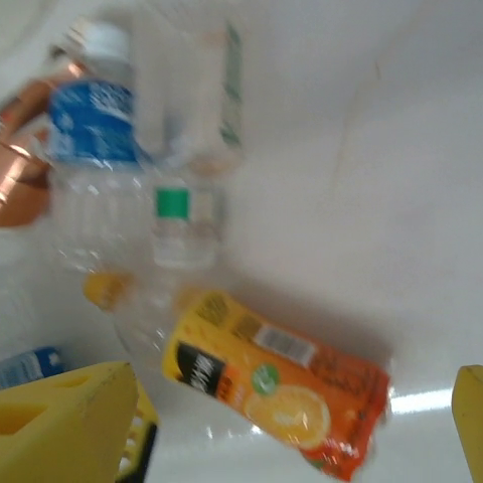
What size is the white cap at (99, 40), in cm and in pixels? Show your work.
True span ≈ 2.7 cm
Edges: (84, 38), (128, 45)
Span in pixels = sqrt((128 - 84)^2 + (45 - 38)^2) = 45 px
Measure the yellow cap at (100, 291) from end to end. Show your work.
True span ≈ 2.5 cm
Edges: (93, 303), (114, 272)
Span in pixels = sqrt((114 - 93)^2 + (303 - 272)^2) = 37 px
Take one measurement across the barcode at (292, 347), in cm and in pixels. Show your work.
True span ≈ 3.4 cm
Edges: (258, 332), (312, 357)
Span in pixels = sqrt((312 - 258)^2 + (357 - 332)^2) = 60 px
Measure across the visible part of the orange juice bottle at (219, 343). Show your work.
True span ≈ 19.5 cm
Edges: (97, 273), (372, 432)
Span in pixels = sqrt((372 - 97)^2 + (432 - 273)^2) = 318 px
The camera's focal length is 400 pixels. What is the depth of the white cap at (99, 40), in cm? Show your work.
Distance from the camera = focal length * true span / span in pixels = 400 * 2.7 / 45 = 24.0 cm
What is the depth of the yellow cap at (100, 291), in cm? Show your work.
Distance from the camera = focal length * true span / span in pixels = 400 * 2.5 / 37 = 27.0 cm
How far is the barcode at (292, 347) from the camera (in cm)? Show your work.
Distance from the camera = focal length * true span / span in pixels = 400 * 3.4 / 60 = 22.7 cm
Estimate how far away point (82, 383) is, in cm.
7.8
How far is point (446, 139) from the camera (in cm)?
23.8
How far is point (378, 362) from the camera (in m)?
0.254
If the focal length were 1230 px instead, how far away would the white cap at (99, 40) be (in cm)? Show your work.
Distance from the camera = focal length * true span / span in pixels = 1230 * 2.7 / 45 = 73.8 cm
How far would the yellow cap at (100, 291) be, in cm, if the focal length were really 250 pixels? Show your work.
Distance from the camera = focal length * true span / span in pixels = 250 * 2.5 / 37 = 16.9 cm
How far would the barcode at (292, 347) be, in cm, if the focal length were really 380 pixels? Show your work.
Distance from the camera = focal length * true span / span in pixels = 380 * 3.4 / 60 = 21.5 cm
